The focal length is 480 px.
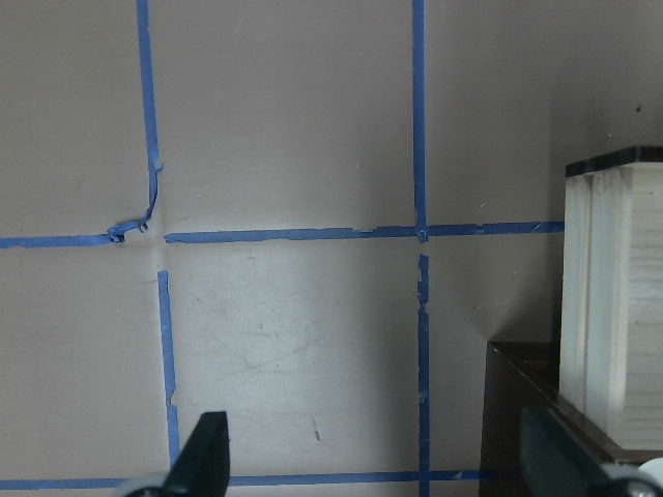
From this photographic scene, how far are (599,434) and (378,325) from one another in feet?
0.666

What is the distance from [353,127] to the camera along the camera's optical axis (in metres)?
0.429

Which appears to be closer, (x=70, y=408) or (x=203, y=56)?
(x=203, y=56)

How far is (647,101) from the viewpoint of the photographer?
425mm

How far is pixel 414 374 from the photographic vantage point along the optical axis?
1.488 ft

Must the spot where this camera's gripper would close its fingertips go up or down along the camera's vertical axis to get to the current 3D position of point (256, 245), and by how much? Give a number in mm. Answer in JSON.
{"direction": "up", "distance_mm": 62}

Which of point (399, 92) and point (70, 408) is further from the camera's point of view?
point (70, 408)

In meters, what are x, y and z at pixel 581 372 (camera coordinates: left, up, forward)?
(-0.164, -0.081, 0.318)

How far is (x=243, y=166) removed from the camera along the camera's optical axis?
0.433m

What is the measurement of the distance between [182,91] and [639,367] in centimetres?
41.8

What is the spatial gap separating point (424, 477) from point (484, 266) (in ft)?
0.698

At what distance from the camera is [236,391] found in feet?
1.498

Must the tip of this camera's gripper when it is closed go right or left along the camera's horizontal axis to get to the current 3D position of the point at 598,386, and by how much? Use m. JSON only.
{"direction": "right", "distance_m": 0.152}

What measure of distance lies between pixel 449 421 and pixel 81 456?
356 mm

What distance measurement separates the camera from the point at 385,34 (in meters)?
0.420

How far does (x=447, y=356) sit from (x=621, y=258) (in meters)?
0.202

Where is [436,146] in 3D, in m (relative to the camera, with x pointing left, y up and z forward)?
(-0.092, 0.093, 0.431)

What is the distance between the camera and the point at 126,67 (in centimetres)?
42.4

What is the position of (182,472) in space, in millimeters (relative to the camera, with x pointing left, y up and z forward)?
(36, -52, 113)

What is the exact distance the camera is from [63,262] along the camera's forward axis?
443 mm

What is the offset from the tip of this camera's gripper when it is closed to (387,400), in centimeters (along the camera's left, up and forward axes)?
(-3.9, -8.5, 29.6)

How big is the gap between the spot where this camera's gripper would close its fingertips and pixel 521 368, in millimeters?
262

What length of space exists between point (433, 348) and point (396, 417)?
76mm

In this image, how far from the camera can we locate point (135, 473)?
0.466 metres
